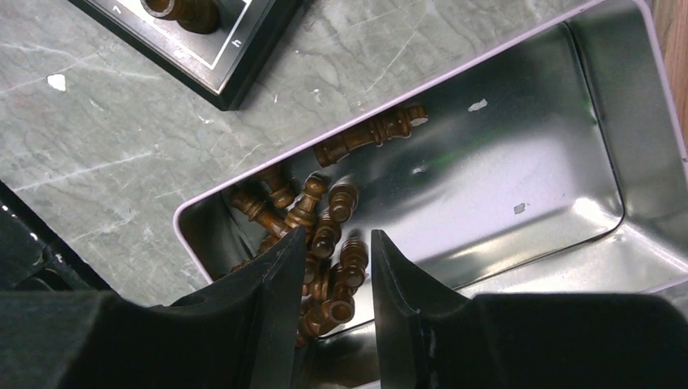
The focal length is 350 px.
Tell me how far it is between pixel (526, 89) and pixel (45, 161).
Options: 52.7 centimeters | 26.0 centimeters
26.0 centimeters
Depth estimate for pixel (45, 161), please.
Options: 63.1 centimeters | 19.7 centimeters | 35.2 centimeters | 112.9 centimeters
19.7 centimeters
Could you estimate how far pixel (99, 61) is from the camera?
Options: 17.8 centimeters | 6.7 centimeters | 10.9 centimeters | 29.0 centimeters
17.8 centimeters
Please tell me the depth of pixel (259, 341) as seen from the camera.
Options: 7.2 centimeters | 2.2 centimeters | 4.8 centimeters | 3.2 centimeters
7.2 centimeters
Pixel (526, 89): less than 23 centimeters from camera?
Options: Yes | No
Yes
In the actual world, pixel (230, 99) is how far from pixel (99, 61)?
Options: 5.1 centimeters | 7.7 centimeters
7.7 centimeters
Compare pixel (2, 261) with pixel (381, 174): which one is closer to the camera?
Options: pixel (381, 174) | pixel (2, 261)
pixel (381, 174)
